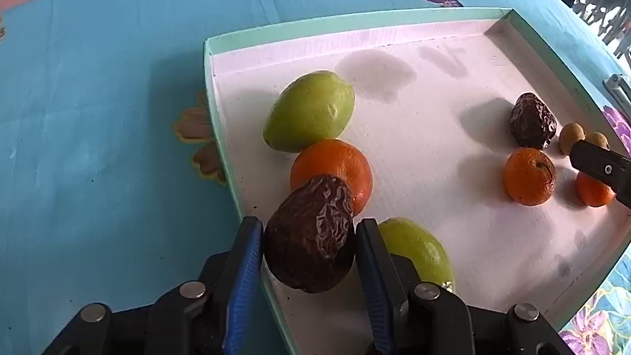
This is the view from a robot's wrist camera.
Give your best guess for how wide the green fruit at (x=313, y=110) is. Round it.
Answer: Around 4 cm
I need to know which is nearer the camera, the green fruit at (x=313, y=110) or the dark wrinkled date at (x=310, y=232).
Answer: The dark wrinkled date
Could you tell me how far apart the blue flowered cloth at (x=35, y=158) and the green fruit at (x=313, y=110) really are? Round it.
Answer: Around 18 cm
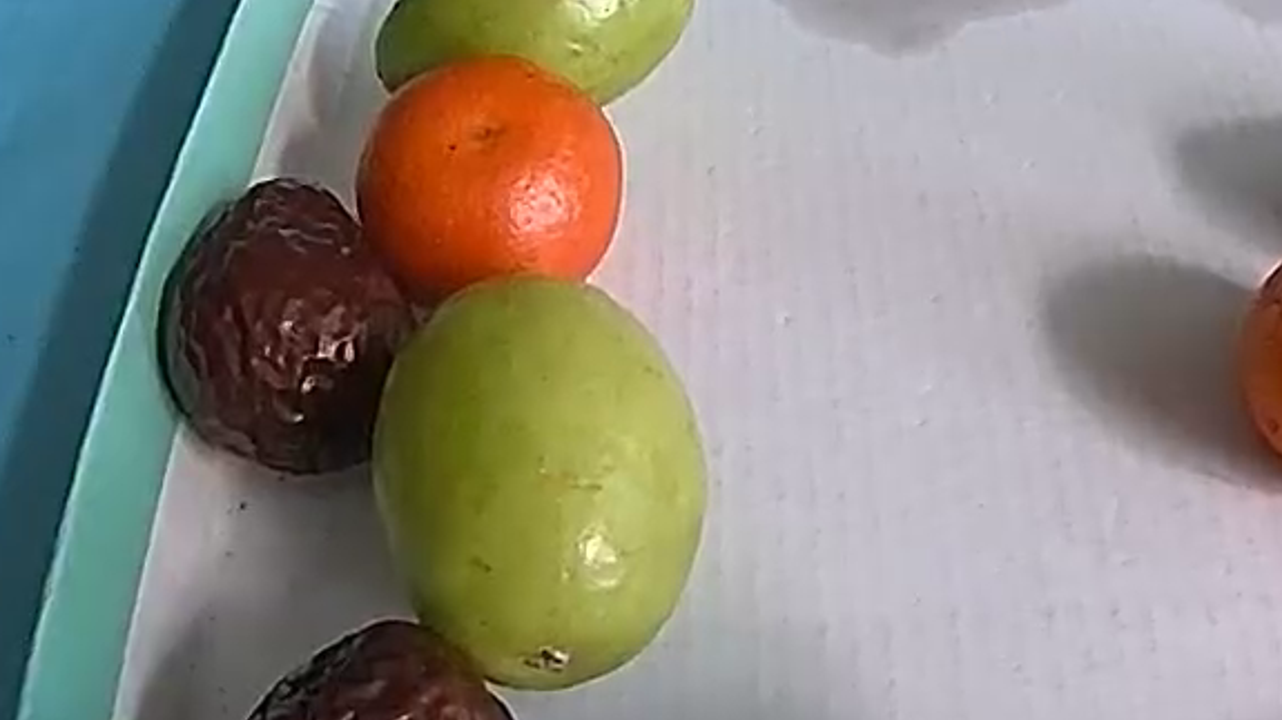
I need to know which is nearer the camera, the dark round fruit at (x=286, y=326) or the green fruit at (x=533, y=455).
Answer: The green fruit
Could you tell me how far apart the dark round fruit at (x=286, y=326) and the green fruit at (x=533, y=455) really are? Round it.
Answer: Around 5 cm
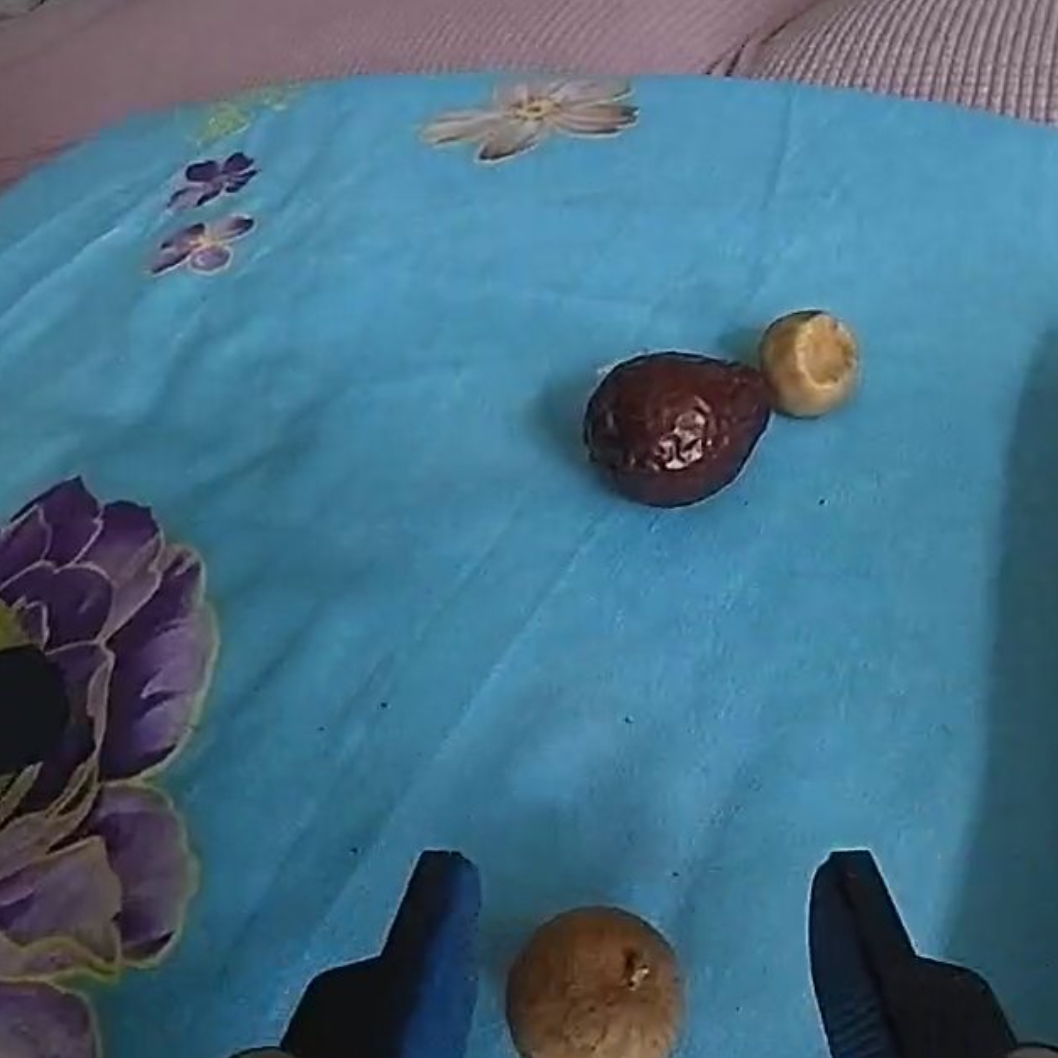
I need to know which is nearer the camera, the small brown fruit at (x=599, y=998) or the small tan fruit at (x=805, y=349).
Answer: The small brown fruit
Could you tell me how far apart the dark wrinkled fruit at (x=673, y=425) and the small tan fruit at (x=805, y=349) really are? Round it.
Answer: Around 5 cm
